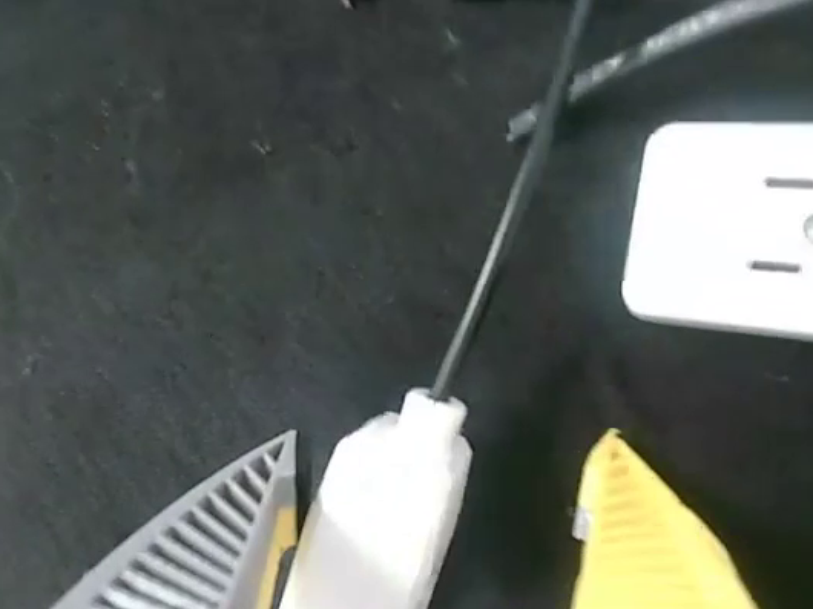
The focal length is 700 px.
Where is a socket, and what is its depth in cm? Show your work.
Position in the image: (743, 232)
Opposite edges: (735, 121), (735, 330)
Span in the image = 330 − 121 = 209 px
True span ≈ 3.0 cm
Distance from the camera = focal length × true span / span in the image = 700 × 3.0 / 209 = 10.0 cm
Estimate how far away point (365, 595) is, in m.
0.108
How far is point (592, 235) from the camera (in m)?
0.127
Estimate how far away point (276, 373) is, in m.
0.145
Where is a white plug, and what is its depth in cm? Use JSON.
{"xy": [373, 554], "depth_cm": 10.8}
